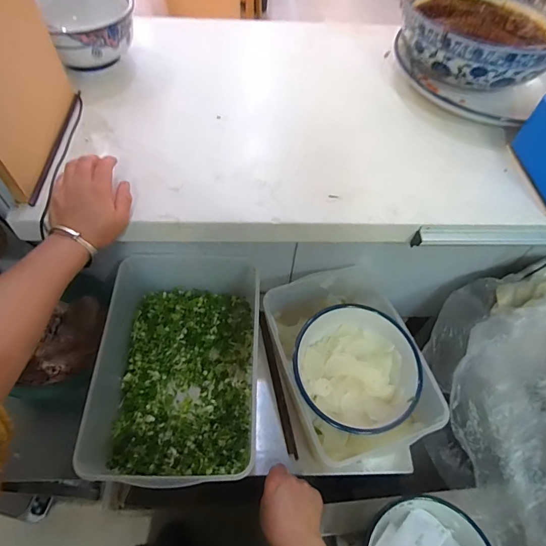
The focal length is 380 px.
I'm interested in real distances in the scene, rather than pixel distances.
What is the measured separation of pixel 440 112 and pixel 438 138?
0.060m

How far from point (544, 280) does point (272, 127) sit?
500 millimetres

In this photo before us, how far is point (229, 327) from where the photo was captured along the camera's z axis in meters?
0.646

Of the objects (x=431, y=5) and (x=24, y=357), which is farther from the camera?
(x=431, y=5)

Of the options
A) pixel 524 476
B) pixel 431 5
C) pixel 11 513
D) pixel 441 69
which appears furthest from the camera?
pixel 11 513

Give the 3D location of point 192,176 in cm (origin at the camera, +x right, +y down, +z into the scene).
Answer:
(-11.5, -13.7, 53.8)

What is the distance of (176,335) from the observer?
63.3 centimetres

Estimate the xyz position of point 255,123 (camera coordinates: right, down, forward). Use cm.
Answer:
(-2.9, -24.4, 62.0)

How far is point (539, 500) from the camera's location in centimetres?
50.5

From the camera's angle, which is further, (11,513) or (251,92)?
(11,513)

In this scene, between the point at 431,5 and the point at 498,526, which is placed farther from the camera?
the point at 431,5

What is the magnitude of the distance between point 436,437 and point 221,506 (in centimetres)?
70.1

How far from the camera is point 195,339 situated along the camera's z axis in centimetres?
63.6

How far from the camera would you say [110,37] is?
593 mm

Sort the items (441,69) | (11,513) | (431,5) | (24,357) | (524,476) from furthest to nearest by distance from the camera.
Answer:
(11,513), (431,5), (441,69), (524,476), (24,357)

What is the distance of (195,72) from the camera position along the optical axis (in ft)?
2.172

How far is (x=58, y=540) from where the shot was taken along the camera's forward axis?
45.91 inches

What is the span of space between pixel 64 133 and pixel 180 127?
6.69 inches

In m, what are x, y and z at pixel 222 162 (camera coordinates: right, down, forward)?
(-0.074, -0.163, 0.560)

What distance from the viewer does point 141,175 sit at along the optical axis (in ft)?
1.741

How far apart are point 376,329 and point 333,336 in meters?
0.068

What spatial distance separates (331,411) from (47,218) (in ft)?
1.504

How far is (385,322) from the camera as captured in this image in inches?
23.19
